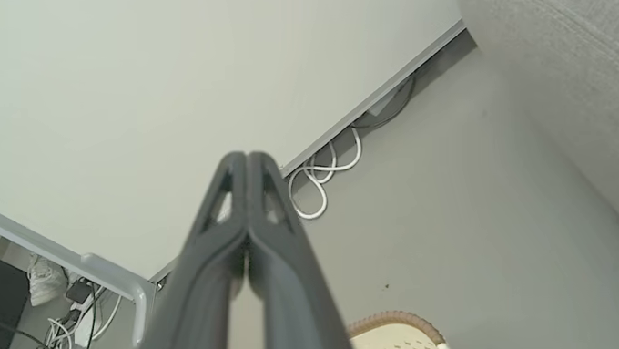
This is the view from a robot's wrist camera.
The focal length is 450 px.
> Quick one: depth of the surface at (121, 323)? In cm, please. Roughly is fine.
120 cm from the camera.
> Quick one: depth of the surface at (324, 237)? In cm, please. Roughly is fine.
83 cm from the camera.
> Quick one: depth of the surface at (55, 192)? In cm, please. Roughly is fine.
84 cm from the camera.
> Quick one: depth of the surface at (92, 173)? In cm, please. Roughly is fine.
82 cm from the camera.
